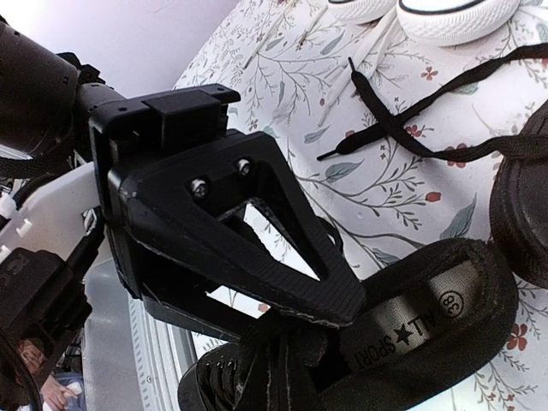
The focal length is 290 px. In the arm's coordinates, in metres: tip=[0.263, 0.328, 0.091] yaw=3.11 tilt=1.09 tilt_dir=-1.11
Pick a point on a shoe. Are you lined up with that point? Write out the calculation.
Shoe: at (432, 21)
Where the gripper would land if lowered vertically: (361, 343)
Error right in the picture ≈ 0.094 m
Error up in the picture ≈ 0.163 m
Picture right, in the arm's axes = (cos(yaw), sin(yaw)) = (cos(3.11), sin(3.11)) = (-1.000, 0.032)
Picture up, in the arm's axes = (-sin(yaw), cos(yaw)) = (-0.032, -1.000)
Move = error right × picture right + error up × picture up = 0.094 × (-1.000, 0.032) + 0.163 × (-0.032, -1.000) = (-0.099, -0.160) m
New position = tip + move = (0.263, 0.328) + (-0.099, -0.160) = (0.164, 0.168) m
Length of the move = √((-0.099)² + (-0.160)²) = 0.188 m
Lined up (within 0.02 m)? 0.188 ≥ 0.02, so no
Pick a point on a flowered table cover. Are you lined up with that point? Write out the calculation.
Flowered table cover: at (392, 201)
Where the gripper would land if lowered vertically: (361, 343)
Error right in the picture ≈ 0.022 m
Error up in the picture ≈ 0.081 m
Picture right, in the arm's axes = (cos(yaw), sin(yaw)) = (cos(3.11), sin(3.11)) = (-1.000, 0.032)
Picture up, in the arm's axes = (-sin(yaw), cos(yaw)) = (-0.032, -1.000)
Move = error right × picture right + error up × picture up = 0.022 × (-1.000, 0.032) + 0.081 × (-0.032, -1.000) = (-0.025, -0.080) m
New position = tip + move = (0.263, 0.328) + (-0.025, -0.080) = (0.238, 0.248) m
Length of the move = √((-0.025)² + (-0.080)²) = 0.084 m
Lined up (within 0.02 m)? 0.084 ≥ 0.02, so no
